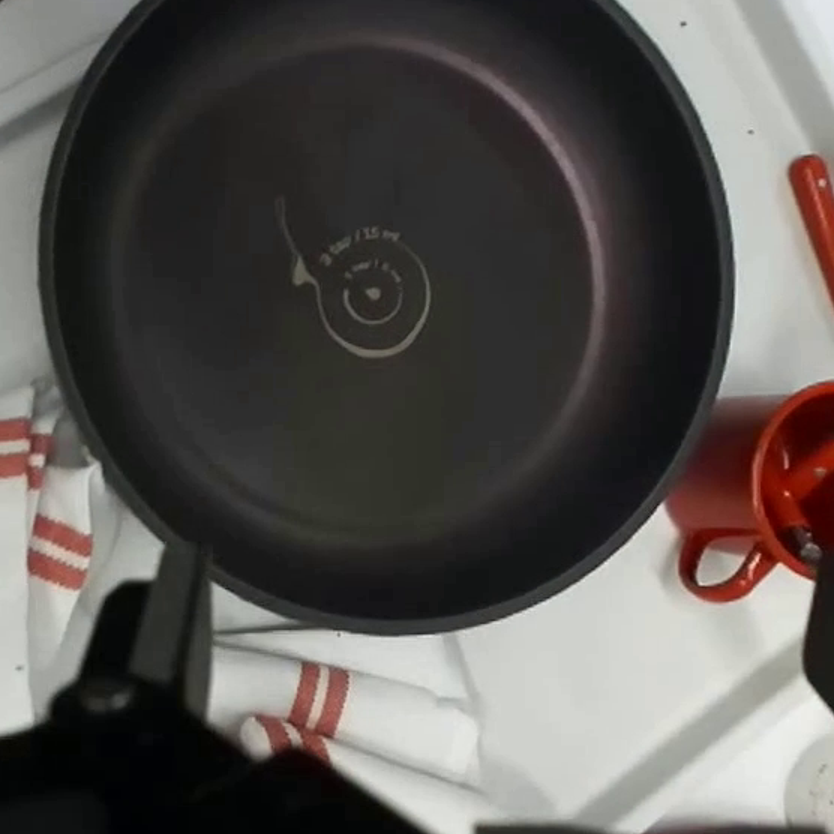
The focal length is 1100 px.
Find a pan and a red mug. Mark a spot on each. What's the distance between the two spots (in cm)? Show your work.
Pan: pixel (387, 237), depth: about 50.4 cm
Red mug: pixel (767, 432), depth: about 46.9 cm
Gap in the image plane: about 18.3 cm
Depth gap = 50.4 - 46.9 = 3.5 cm
Total distance = sqrt(gap in the image plane^2 + depth gap^2) = sqrt(18.3^2 + 3.5^2) = 18.6 cm
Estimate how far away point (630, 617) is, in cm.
54.5
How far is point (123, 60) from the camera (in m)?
0.438
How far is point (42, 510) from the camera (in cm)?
42.9
